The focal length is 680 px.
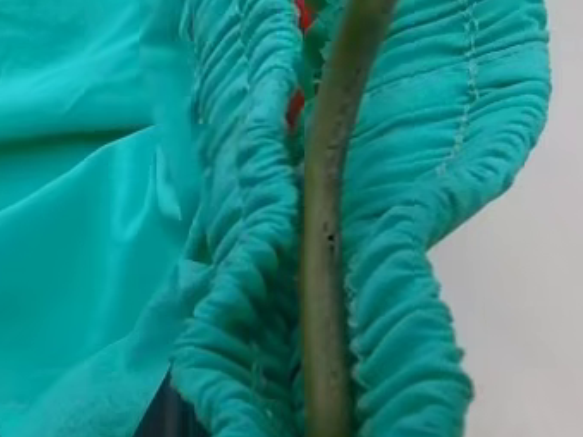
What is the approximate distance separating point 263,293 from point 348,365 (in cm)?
1.1

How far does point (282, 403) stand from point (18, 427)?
0.217 feet

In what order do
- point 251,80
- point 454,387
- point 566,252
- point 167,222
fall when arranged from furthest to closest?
point 566,252
point 167,222
point 251,80
point 454,387

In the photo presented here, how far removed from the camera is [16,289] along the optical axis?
0.395ft

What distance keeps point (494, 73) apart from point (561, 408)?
162 mm

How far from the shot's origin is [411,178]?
0.250 ft

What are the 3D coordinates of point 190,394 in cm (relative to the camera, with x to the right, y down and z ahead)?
(-1.0, 1.7, 6.3)

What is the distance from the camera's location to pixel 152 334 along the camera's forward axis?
0.11 m

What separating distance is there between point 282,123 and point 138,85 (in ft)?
0.21

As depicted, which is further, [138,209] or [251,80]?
[138,209]

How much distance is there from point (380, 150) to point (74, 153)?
7.5 centimetres

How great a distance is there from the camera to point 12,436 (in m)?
0.11

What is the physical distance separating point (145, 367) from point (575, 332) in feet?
0.55

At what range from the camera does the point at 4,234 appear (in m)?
0.12

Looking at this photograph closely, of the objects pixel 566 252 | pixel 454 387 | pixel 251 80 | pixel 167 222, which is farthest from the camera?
pixel 566 252

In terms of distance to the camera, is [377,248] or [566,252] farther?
[566,252]

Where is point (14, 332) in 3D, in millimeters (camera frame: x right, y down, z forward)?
(-52, 21, 120)

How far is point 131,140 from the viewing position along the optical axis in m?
0.13

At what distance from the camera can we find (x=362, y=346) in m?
0.06

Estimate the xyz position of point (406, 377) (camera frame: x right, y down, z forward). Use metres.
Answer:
(0.010, 0.014, 0.060)

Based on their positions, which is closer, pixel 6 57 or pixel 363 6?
pixel 363 6

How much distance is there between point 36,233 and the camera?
0.397ft

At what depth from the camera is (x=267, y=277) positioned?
0.219 ft
